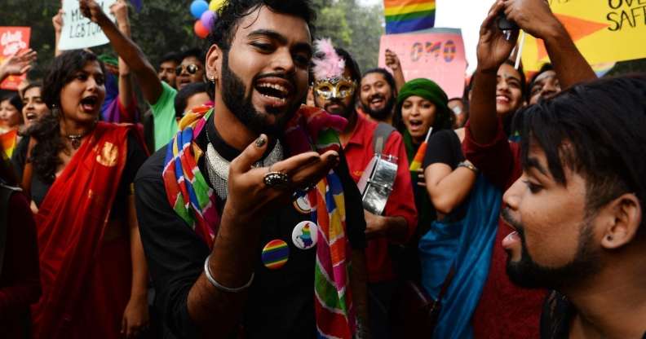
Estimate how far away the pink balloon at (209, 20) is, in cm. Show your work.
Edge pixels: (212, 10), (204, 26)
Real size ≈ 20.2 cm
Apparent size = √((212 − 204)² + (26 − 10)²) = 18 px
Focal length ≈ 540 px
Depth = focal length × real size / apparent size = 540 × 20.2 / 18 = 606.0 cm
